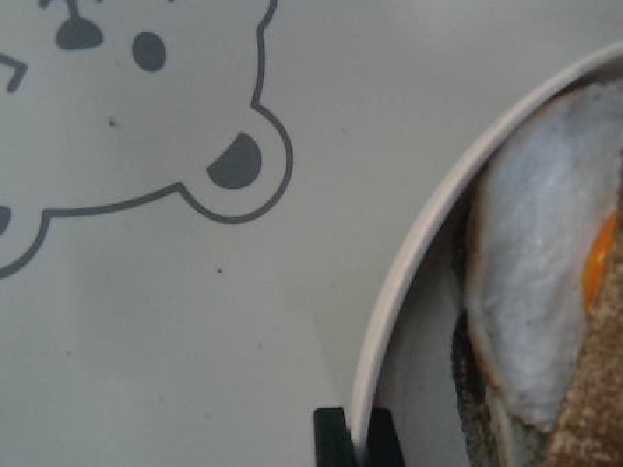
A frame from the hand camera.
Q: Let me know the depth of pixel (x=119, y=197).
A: The camera is 17.8 cm from pixel (x=119, y=197).
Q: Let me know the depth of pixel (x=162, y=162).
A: The camera is 18.2 cm from pixel (x=162, y=162).
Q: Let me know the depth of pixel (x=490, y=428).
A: The camera is 17.6 cm from pixel (x=490, y=428).
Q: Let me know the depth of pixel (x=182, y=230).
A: The camera is 18.5 cm from pixel (x=182, y=230).
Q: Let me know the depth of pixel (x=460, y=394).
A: The camera is 18.9 cm from pixel (x=460, y=394).
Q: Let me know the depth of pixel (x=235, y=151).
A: The camera is 18.9 cm from pixel (x=235, y=151).
